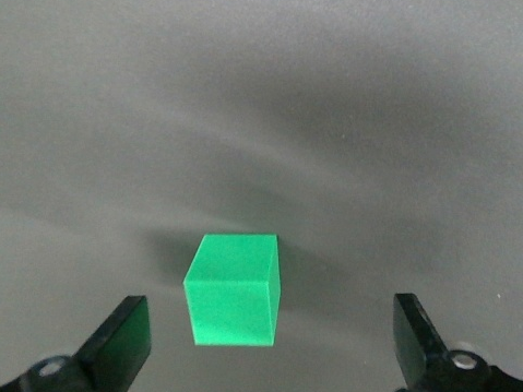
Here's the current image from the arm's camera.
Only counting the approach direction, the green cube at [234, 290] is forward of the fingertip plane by 0.9 cm.
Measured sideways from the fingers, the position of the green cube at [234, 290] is 1.6 cm to the left.
